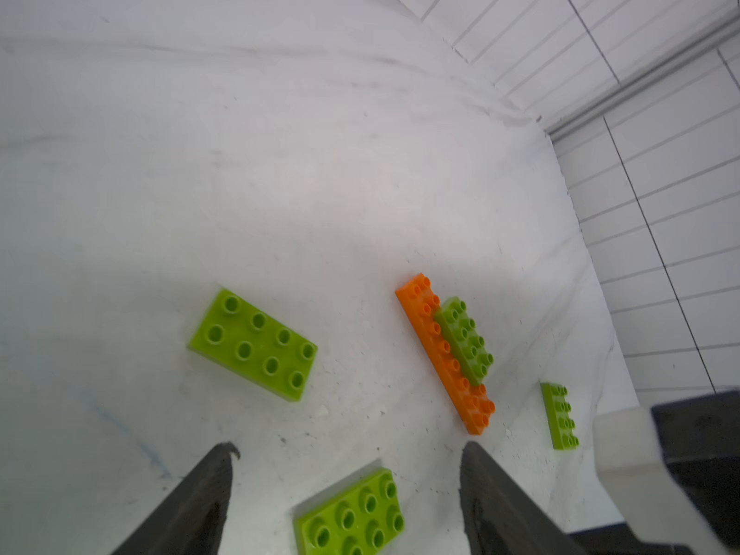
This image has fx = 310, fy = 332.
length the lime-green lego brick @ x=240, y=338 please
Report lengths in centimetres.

Best guess, 6.2 centimeters.

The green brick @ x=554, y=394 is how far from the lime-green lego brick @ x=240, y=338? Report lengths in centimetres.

roughly 35.6 centimeters

